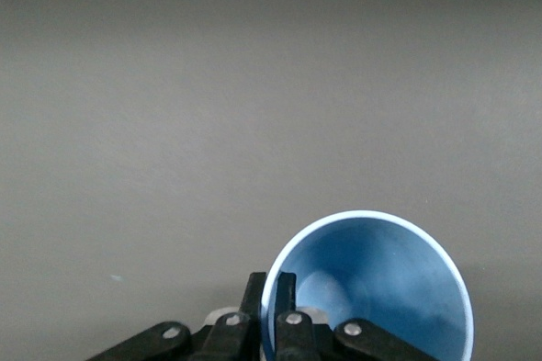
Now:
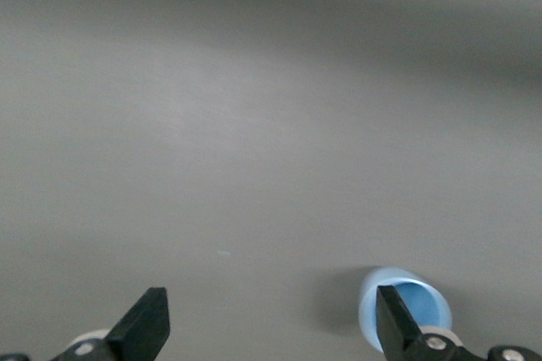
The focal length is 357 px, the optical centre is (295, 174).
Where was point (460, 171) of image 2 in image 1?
[369, 120]
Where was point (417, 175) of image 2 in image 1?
[321, 136]
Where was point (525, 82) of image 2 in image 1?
[418, 8]
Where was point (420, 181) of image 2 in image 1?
[325, 141]
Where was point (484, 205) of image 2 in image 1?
[405, 153]
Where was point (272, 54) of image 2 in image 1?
[134, 37]
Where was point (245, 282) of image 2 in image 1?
[143, 308]
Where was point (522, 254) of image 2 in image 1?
[463, 202]
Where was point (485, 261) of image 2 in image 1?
[422, 219]
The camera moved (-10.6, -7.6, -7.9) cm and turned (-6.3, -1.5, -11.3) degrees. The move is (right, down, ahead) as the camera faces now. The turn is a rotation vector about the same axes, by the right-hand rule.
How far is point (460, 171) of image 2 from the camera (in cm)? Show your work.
In image 1: (369, 120)
Lens distortion: small
With the camera's turn undone = (369, 120) rotated by (6.3, 1.5, 11.3) degrees = (394, 96)
Disparity in y = 96 - 171 = -75 px
Pixels from centre = 96 - 174 = -78 px
Depth = (focal length * move down - pixels from centre * move ahead) / disparity = (357 * (-7.6) - (-78) * (-7.9)) / (-75) = (-2713.2 - 616.2) / (-75) = -3329.4 / (-75) = 44.4 cm
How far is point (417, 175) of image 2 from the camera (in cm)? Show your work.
In image 1: (321, 136)
Lens distortion: small
With the camera's turn undone = (321, 136) rotated by (6.3, 1.5, 11.3) degrees = (342, 103)
Disparity in x = 342 - 417 = -75 px
Pixels from centre = 342 - 295 = 47 px
Depth = (focal length * move right - pixels from centre * move ahead) / disparity = (357 * (-10.6) - 47 * (-7.9)) / (-75) = (-3784.2 - (-371.3)) / (-75) = -3412.9 / (-75) = 45.5 cm
